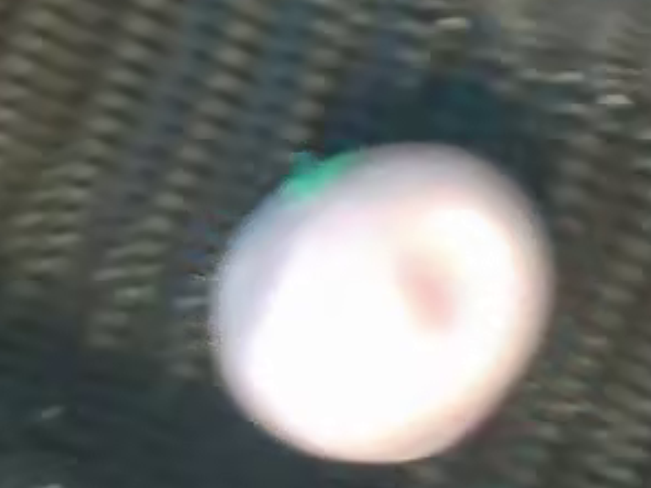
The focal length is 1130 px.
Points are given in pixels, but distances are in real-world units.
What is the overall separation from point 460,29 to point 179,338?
0.084 metres

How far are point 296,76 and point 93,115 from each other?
41mm

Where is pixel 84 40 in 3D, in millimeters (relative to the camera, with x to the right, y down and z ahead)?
(-48, -41, 226)

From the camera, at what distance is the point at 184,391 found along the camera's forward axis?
227 mm

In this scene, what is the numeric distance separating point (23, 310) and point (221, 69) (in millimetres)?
63

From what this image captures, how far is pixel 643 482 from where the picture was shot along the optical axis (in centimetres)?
22.7

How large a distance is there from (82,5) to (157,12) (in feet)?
0.049

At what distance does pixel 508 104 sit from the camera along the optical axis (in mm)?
224

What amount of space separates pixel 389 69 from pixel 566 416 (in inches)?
3.04

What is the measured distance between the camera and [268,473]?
22.9 centimetres

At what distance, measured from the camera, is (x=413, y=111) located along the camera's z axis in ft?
0.737

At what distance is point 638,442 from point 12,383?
12.5 centimetres

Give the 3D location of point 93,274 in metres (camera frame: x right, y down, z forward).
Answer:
(-0.047, 0.006, 0.228)

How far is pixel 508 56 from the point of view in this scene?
0.224 m

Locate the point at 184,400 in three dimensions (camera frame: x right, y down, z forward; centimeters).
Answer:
(-2.8, 3.1, 22.7)

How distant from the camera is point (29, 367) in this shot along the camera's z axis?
230mm

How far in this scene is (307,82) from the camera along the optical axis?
22.5 cm

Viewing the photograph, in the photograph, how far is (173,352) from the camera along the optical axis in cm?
22.8
